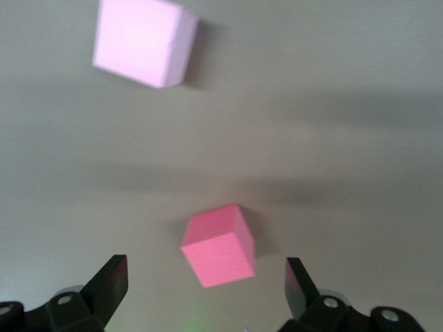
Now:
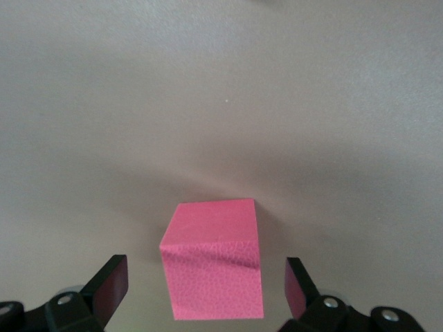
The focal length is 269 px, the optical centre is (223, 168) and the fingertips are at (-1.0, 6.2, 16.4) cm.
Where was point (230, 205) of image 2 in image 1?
[221, 211]
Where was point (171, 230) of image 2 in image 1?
[186, 236]
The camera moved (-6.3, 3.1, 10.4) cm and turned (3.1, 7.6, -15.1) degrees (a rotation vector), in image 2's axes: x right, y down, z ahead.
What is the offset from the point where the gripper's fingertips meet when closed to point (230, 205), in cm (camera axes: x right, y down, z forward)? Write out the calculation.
In image 1: (221, 211)
Lens distortion: small
Without the rotation = (221, 211) rotated by (-3.1, -7.6, 15.1) degrees = (172, 220)
Disparity in x = 172 - 230 = -58 px
Pixels from centre = 172 - 223 = -51 px
Depth = (focal length * move right - pixels from centre * move ahead) / disparity = (269 * (-6.3) - (-51) * 10.4) / (-58) = (-1694.7 - (-530.4)) / (-58) = -1164.3 / (-58) = 20.1 cm
Right of the camera = (x - centre x) * depth / focal length = (230 - 223) * 20.1 / 269 = 0.5 cm
Down from the camera = (y - centre y) * depth / focal length = (205 - 168) * 20.1 / 269 = 2.8 cm
Offset = (right, down, depth) - fingertips = (0.5, 2.8, 20.1) - (-1.0, 6.2, 16.4) = (1.5, -3.4, 3.7) cm
Would closing now pinch that exact spot? no
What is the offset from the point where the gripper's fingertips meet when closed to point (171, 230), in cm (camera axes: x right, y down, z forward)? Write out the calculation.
In image 1: (186, 236)
Lens distortion: small
Without the rotation = (186, 236) rotated by (-3.1, -7.6, 15.1) degrees = (129, 237)
Disparity in x = 129 - 171 = -42 px
Pixels from centre = 129 - 223 = -94 px
Depth = (focal length * move right - pixels from centre * move ahead) / disparity = (269 * (-6.3) - (-94) * 10.4) / (-42) = (-1694.7 - (-977.6)) / (-42) = -717.1 / (-42) = 17.1 cm
Right of the camera = (x - centre x) * depth / focal length = (171 - 223) * 17.1 / 269 = -3.3 cm
Down from the camera = (y - centre y) * depth / focal length = (230 - 168) * 17.1 / 269 = 3.9 cm
Offset = (right, down, depth) - fingertips = (-3.3, 3.9, 17.1) - (-1.0, 6.2, 16.4) = (-2.3, -2.3, 0.7) cm
Would closing now pinch that exact spot? no
